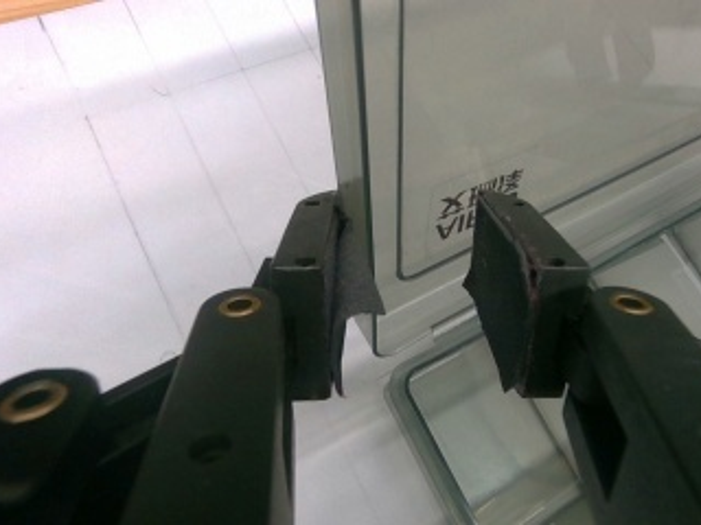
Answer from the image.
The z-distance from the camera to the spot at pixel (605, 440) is sixty-nine millimetres.
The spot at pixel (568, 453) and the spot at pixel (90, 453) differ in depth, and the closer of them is the spot at pixel (90, 453).
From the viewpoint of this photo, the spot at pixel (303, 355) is eighty-five millimetres away.
